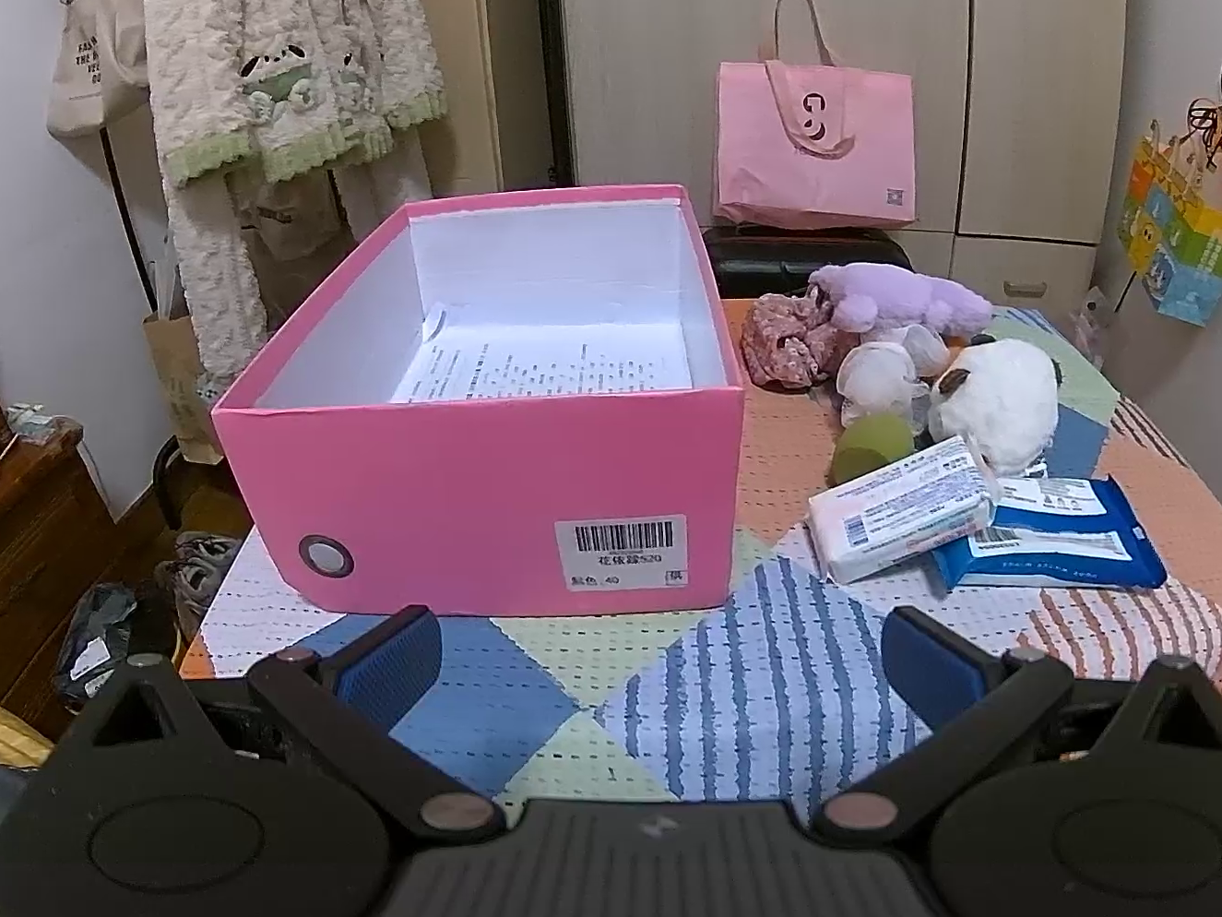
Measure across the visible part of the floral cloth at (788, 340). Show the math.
True size: about 7.1 cm
Endpoints: (755, 301), (823, 381)
Apparent size = sqrt((823 - 755)^2 + (381 - 301)^2) = 105 px
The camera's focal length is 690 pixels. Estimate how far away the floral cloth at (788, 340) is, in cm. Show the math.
Distance = focal length * true size / apparent size = 690 * 7.1 / 105 = 46.7 cm
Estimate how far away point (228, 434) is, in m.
0.23
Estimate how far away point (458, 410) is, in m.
0.22
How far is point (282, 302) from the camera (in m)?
1.30
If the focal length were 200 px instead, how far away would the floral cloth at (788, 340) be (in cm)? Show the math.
Distance = focal length * true size / apparent size = 200 * 7.1 / 105 = 13.5 cm
